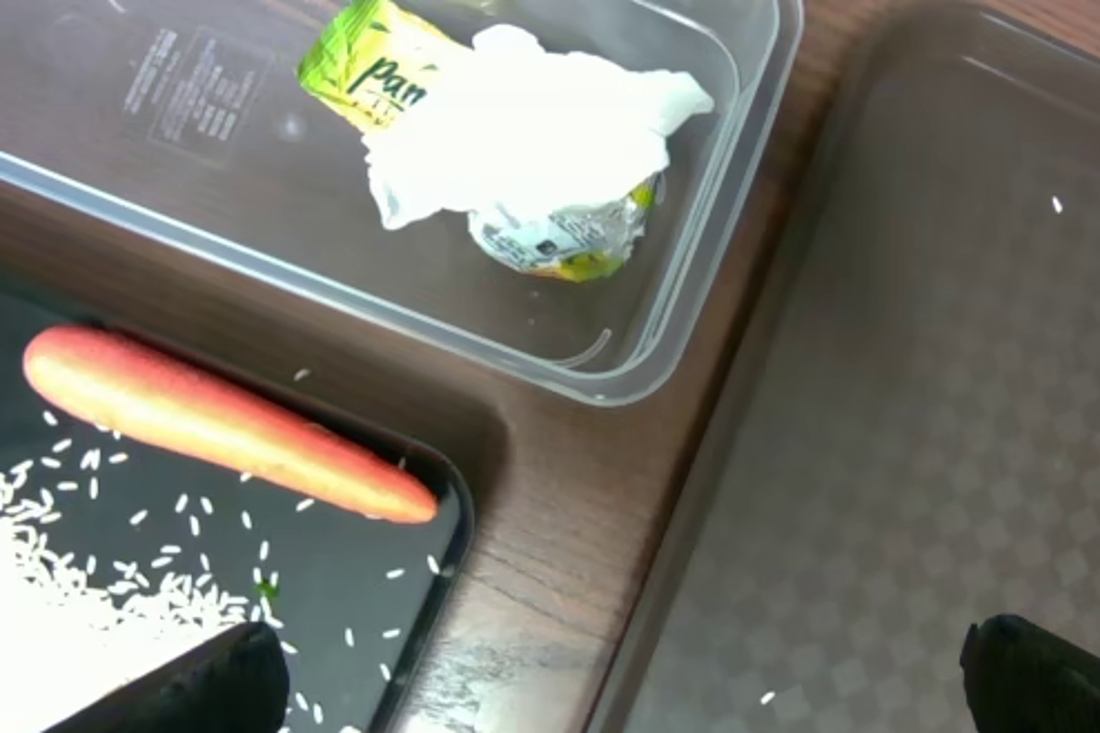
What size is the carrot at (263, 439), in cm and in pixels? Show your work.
Real size ≈ 13.7 cm
Edges: (28, 349), (436, 505)
Apparent size = √((436 − 28)² + (505 − 349)²) = 437 px
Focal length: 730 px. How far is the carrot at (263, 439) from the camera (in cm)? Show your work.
Distance from the camera = focal length × real size / apparent size = 730 × 13.7 / 437 = 22.9 cm
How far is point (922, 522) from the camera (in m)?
0.280
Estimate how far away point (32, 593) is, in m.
0.246
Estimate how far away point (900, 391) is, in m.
0.284
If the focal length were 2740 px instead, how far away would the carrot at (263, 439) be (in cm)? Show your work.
Distance from the camera = focal length × real size / apparent size = 2740 × 13.7 / 437 = 85.9 cm
